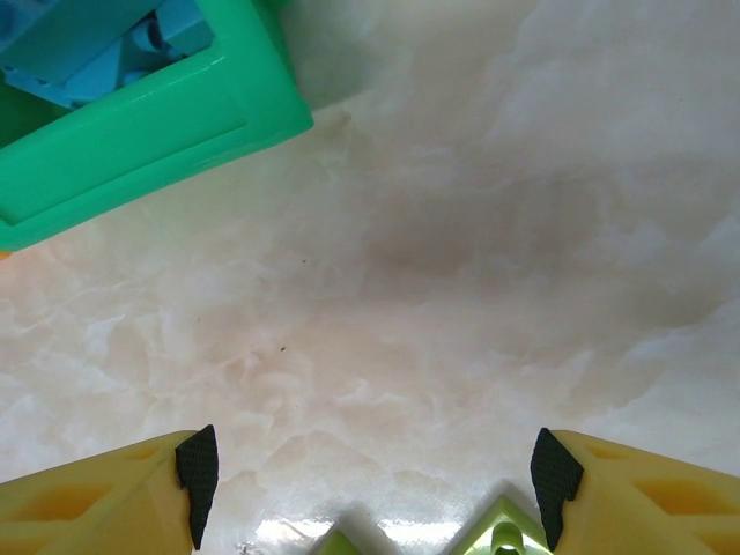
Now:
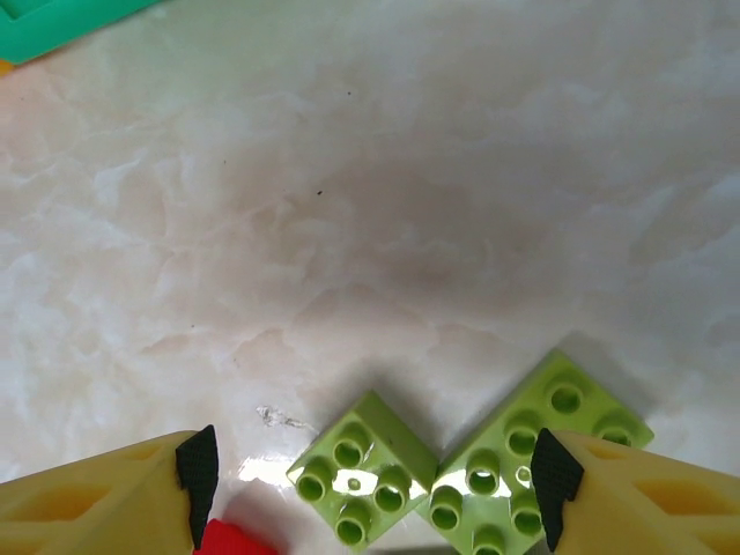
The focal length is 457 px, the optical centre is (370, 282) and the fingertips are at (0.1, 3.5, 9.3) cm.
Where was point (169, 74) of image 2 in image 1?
[149, 241]
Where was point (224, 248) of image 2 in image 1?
[201, 395]
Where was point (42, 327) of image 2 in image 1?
[40, 464]
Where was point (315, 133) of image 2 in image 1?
[275, 295]
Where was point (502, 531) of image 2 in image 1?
out of view
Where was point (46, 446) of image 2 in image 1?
out of view
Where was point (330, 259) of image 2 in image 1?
[295, 408]
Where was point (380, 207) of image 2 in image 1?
[337, 363]
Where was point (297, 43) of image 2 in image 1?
[257, 217]
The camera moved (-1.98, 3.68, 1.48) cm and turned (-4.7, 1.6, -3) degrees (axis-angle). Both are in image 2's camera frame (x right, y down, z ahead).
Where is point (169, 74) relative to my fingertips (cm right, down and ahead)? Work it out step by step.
Same point in image 1: (149, 241)
Lens distortion: small
With the camera's turn undone = (149, 241) rotated by (4.7, -1.6, 3) degrees = (134, 190)
Parallax in y = 190 - 74 = 116 px
Pixels from centre = 190 - 282 = -92 px
Depth = (focal length · move down - pixels from centre · move ahead) / parallax = (457 · 3.68 - (-92) · 1.48) / 116 = (1681.76 - (-136.16)) / 116 = 1817.92 / 116 = 15.7 cm
Right of the camera = (x - centre x) · depth / focal length = (169 - 370) · 15.7 / 457 = -6.9 cm
Down from the camera = (y - centre y) · depth / focal length = (74 - 282) · 15.7 / 457 = -7.1 cm
Offset = (right, down, depth) - fingertips = (-6.9, -7.1, 15.7) - (0.1, 3.5, 9.3) = (-7.0, -10.6, 6.4) cm
Is that point where the fingertips would close? no
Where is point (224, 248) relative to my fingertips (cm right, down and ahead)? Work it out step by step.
Same point in image 1: (201, 395)
Lens distortion: small
With the camera's turn undone = (201, 395) rotated by (4.7, -1.6, 3) degrees = (184, 348)
Parallax in y = 348 - 248 = 100 px
Pixels from centre = 348 - 282 = 66 px
Depth = (focal length · move down - pixels from centre · move ahead) / parallax = (457 · 3.68 - 66 · 1.48) / 100 = (1681.76 - 97.68) / 100 = 1584.08 / 100 = 15.8 cm
Right of the camera = (x - centre x) · depth / focal length = (224 - 370) · 15.8 / 457 = -5.0 cm
Down from the camera = (y - centre y) · depth / focal length = (248 - 282) · 15.8 / 457 = -1.2 cm
Offset = (right, down, depth) - fingertips = (-5.0, -1.2, 15.8) - (0.1, 3.5, 9.3) = (-5.1, -4.7, 6.5) cm
Is that point where the fingertips would close? no
